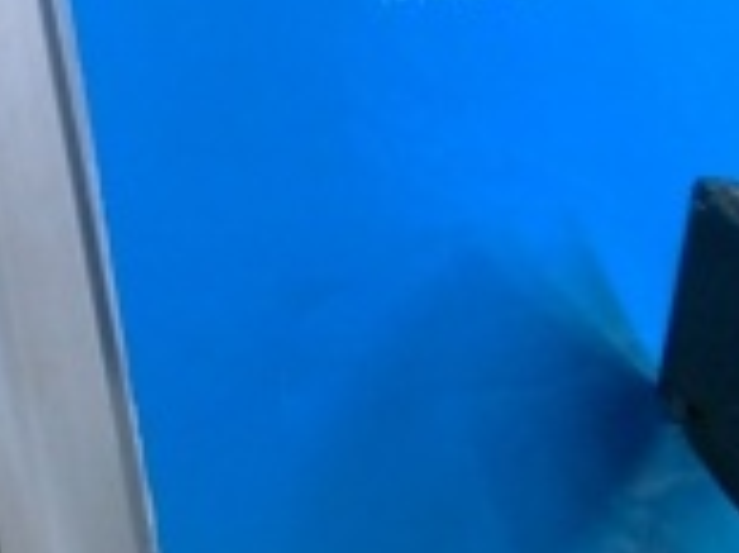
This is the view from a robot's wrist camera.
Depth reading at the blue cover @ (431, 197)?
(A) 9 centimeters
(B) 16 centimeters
A
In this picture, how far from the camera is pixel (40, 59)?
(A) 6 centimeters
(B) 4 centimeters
A
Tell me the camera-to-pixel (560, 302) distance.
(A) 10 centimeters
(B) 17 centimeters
A
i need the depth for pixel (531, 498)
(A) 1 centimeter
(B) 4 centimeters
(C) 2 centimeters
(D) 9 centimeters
D
